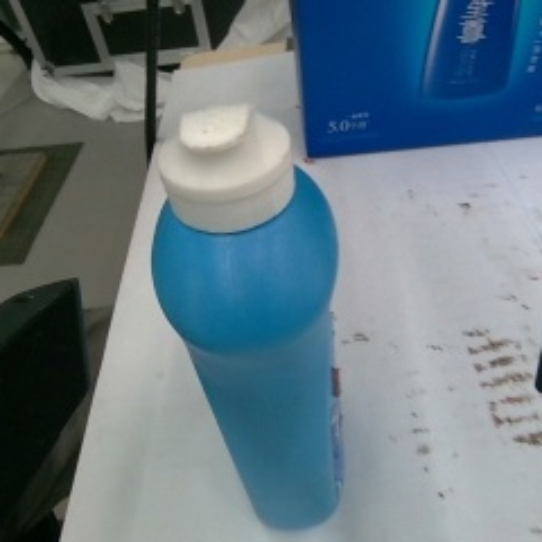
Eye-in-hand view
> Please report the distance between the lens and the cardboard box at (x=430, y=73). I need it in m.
0.371 m
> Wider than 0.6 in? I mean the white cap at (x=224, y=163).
yes
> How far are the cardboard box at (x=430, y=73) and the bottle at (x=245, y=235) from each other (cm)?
32.1 cm
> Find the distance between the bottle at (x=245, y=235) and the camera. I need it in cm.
11.5 cm
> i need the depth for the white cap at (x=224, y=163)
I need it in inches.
4.1 in
